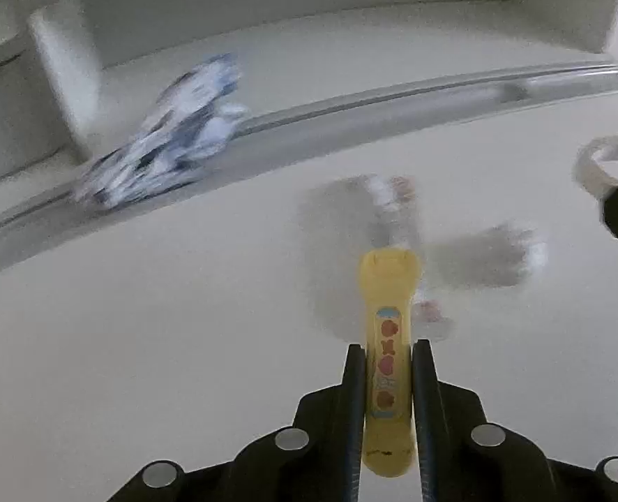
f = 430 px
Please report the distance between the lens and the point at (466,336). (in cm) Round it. approximately 17 centimeters
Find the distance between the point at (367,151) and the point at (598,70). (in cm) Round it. approximately 27 centimeters
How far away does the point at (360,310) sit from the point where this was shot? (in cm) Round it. approximately 18 centimeters
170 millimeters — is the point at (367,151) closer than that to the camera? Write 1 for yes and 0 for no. 0
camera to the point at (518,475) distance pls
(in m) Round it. approximately 0.06 meters
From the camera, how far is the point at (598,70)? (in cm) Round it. approximately 31 centimeters
